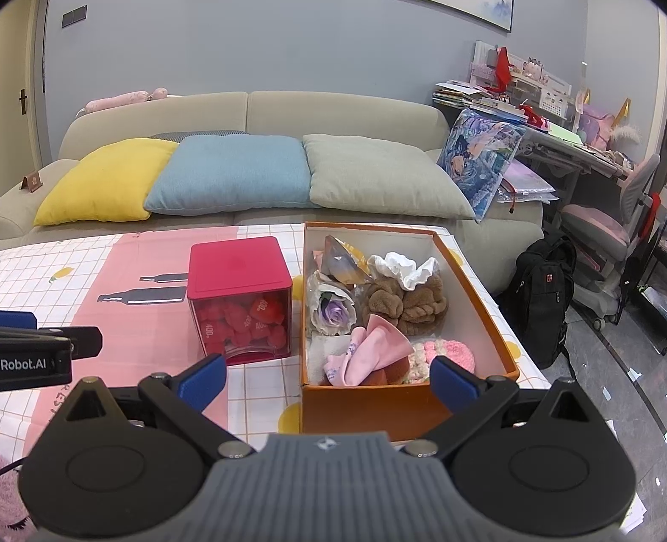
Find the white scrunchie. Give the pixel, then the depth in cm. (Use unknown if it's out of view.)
(404, 266), 39.7 cm
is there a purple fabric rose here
yep
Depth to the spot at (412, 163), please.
around 87.0 cm
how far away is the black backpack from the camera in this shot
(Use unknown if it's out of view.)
around 81.8 cm
